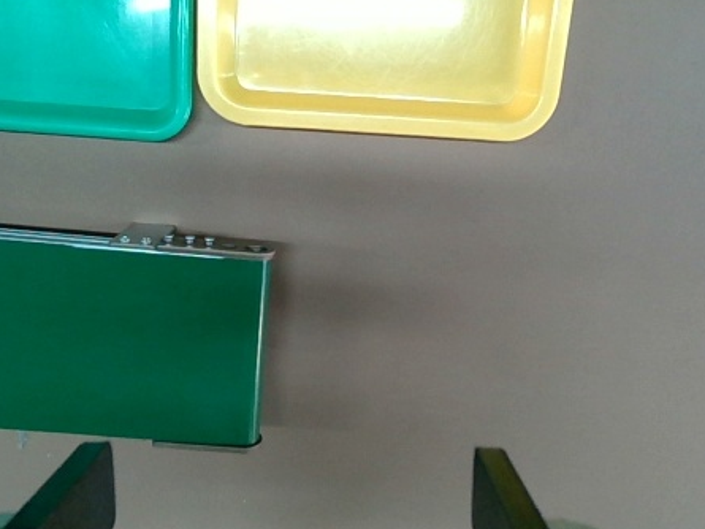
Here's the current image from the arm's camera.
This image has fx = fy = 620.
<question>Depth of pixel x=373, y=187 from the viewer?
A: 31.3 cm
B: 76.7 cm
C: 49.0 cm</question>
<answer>C: 49.0 cm</answer>
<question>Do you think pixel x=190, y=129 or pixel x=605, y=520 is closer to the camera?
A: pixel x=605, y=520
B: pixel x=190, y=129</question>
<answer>B: pixel x=190, y=129</answer>
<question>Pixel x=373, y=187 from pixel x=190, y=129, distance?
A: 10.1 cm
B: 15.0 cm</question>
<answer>B: 15.0 cm</answer>
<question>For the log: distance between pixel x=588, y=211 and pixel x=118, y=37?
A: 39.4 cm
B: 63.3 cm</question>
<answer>A: 39.4 cm</answer>
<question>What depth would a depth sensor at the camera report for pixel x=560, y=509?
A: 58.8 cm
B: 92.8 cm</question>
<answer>A: 58.8 cm</answer>
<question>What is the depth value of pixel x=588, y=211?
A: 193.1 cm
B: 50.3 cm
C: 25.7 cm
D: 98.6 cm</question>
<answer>B: 50.3 cm</answer>
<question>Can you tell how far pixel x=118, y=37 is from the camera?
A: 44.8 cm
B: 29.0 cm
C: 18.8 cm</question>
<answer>A: 44.8 cm</answer>
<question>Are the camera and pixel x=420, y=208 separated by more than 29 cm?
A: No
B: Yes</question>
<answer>B: Yes</answer>
